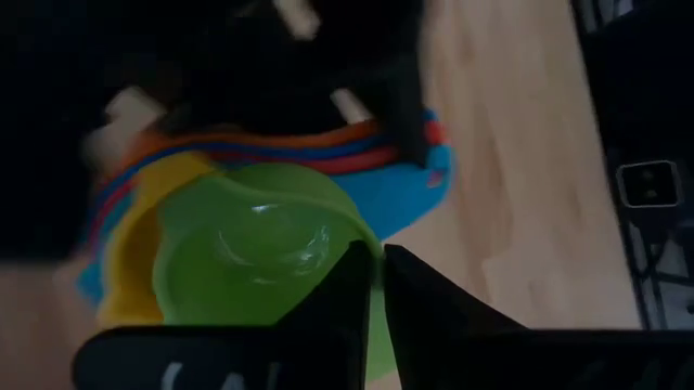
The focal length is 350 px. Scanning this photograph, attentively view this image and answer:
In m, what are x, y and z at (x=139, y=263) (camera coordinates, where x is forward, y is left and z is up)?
(0.107, 0.065, -0.020)

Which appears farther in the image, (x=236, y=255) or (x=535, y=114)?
(x=535, y=114)

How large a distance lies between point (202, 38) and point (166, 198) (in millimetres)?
46

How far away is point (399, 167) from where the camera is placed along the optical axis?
0.416 ft

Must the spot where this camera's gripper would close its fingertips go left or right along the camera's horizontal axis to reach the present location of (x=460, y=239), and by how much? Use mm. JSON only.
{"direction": "right", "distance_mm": 71}

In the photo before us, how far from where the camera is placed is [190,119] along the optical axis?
0.10m

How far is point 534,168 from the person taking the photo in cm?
30.3

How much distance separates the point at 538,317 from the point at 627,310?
144 mm

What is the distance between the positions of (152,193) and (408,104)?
76 mm

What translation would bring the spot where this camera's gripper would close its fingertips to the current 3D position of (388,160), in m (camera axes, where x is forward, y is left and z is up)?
(0.015, -0.004, 0.032)

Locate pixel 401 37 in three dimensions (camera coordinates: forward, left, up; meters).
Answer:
(0.089, -0.013, 0.041)

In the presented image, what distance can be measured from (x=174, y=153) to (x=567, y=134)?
1.141 feet

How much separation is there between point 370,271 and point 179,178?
59 millimetres

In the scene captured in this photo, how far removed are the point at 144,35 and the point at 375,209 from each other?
3.51 inches

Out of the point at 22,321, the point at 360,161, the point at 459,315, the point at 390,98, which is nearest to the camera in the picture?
the point at 459,315

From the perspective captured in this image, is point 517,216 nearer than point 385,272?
No

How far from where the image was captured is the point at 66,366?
0.15 meters

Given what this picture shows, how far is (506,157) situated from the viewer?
28.8cm

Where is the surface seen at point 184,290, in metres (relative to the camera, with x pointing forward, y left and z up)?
(0.103, 0.049, -0.027)

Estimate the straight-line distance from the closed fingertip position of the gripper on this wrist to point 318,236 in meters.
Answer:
0.02

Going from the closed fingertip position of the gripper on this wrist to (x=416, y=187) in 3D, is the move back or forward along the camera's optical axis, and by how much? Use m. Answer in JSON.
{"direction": "forward", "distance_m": 0.024}

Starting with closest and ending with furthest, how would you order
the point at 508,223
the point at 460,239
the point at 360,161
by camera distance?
the point at 360,161 → the point at 460,239 → the point at 508,223

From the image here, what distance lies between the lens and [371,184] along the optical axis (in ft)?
0.41

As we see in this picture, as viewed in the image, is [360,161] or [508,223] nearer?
[360,161]

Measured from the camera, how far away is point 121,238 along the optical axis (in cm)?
10.3

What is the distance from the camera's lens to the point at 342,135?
0.400 feet

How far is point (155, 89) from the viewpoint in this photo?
10.1cm
